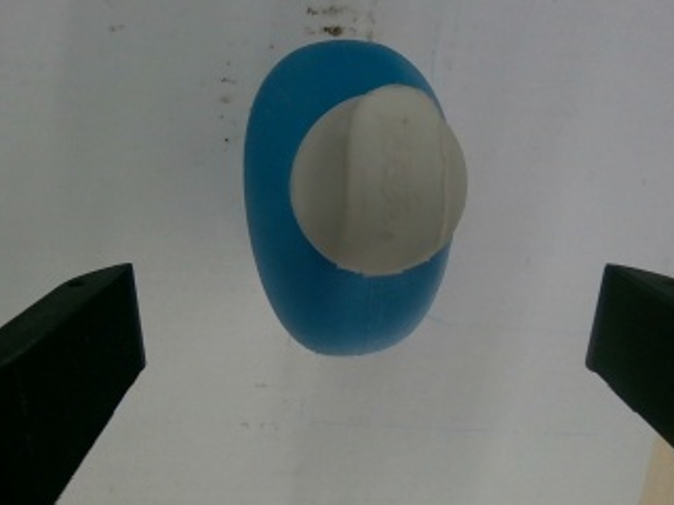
Input: whether pixel [32, 66] is farther from the viewer than pixel [392, 482]
Output: No.
Input: At what distance from the camera does pixel [169, 177] appear in inches?
Output: 10 in.
Input: Pixel [239, 392] is how far from the camera in inches?
Output: 11 in.
Input: is pixel [15, 158] behind pixel [506, 428] depth-wise
Output: No.
Input: If I'm looking through this camera, how far away is pixel [186, 341] in inches?
Output: 11 in.
Input: If you measured straight from pixel [506, 428] to pixel [186, 341] with a ruler, what would you get in inches?
Output: 9 in.
